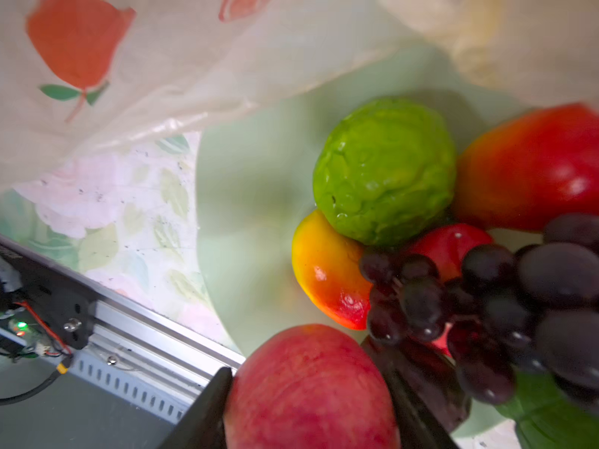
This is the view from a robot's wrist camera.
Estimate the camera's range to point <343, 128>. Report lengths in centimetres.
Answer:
12.0
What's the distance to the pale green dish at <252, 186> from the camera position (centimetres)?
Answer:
14.1
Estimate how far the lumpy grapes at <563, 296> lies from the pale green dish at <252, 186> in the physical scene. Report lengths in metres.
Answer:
0.130
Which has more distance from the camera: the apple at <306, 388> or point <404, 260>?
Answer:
point <404, 260>
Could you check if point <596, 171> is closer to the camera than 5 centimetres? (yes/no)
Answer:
No
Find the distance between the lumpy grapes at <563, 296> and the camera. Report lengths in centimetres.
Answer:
6.7
